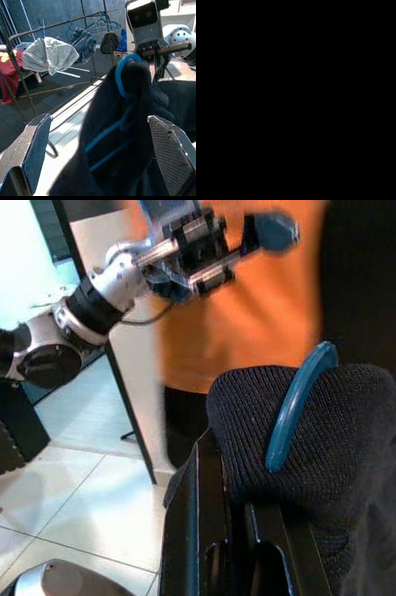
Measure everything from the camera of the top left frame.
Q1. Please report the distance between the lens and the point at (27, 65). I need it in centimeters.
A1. roughly 110.0 cm

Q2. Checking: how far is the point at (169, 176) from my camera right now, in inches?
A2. roughly 3.2 in

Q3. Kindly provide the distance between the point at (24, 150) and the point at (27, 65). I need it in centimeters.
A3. roughly 115.0 cm

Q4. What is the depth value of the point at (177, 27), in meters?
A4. roughly 0.359 m

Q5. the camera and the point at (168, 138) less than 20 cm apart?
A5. yes

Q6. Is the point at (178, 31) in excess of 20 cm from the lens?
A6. yes

